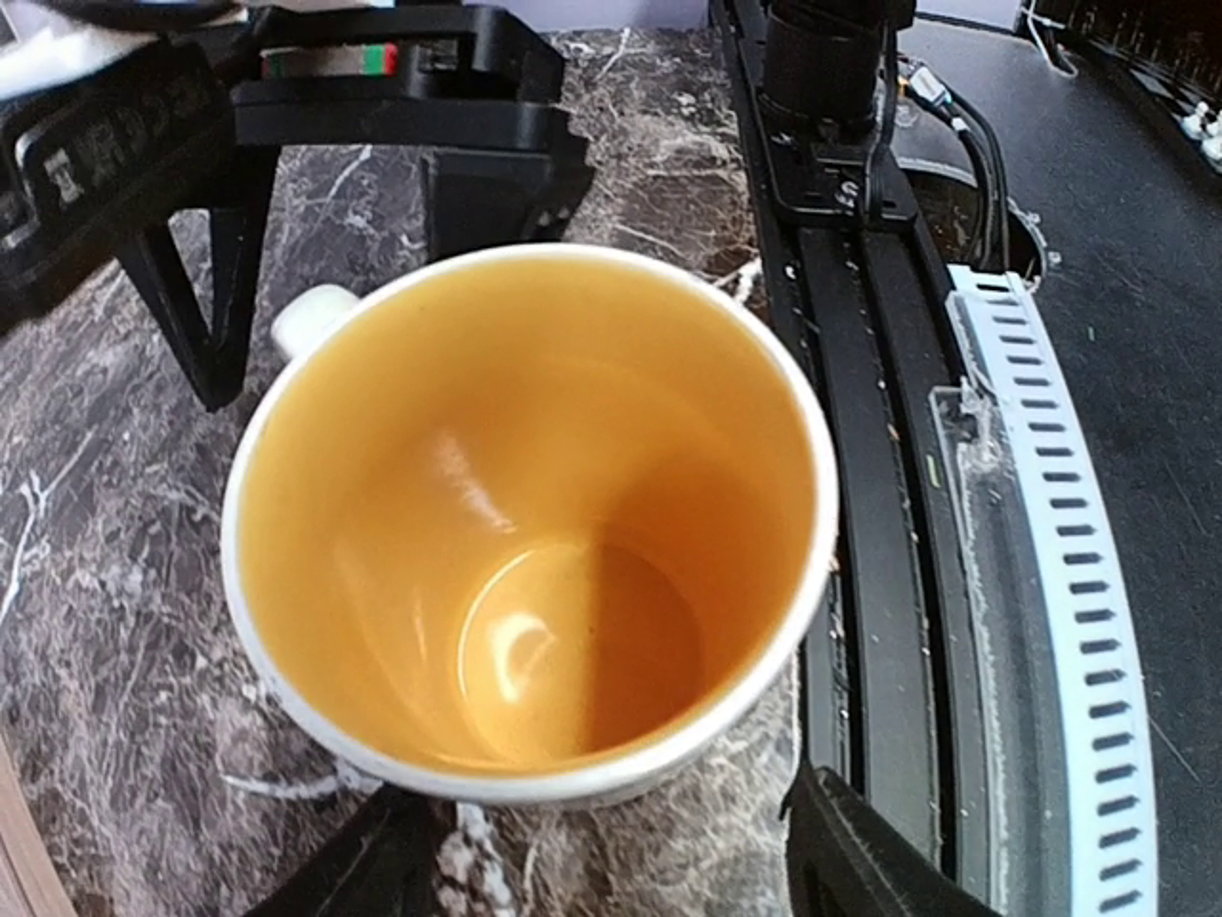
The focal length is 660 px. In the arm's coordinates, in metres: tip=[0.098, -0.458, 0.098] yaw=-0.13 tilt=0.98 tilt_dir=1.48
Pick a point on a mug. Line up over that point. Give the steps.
Mug: pixel (527, 524)
Spot straight below the gripper: (610, 809)
Gap right in the image ≈ -0.019 m
Gap up in the image ≈ 0.063 m
Image right, in the arm's axes = (cos(yaw), sin(yaw)) = (cos(-0.13), sin(-0.13)) = (0.992, -0.130)
Image up, in the arm's axes = (-sin(yaw), cos(yaw)) = (0.130, 0.992)
Move = gap right × image right + gap up × image up = -0.019 × (0.992, -0.130) + 0.063 × (0.130, 0.992) = (-0.011, 0.065) m
Target = tip + move = (0.098, -0.458) + (-0.011, 0.065) = (0.087, -0.393) m
Distance to move = √((-0.011)² + 0.065²) = 0.066 m
Lined up before moving (within 0.02 m)? 0.066 ≥ 0.02, so no
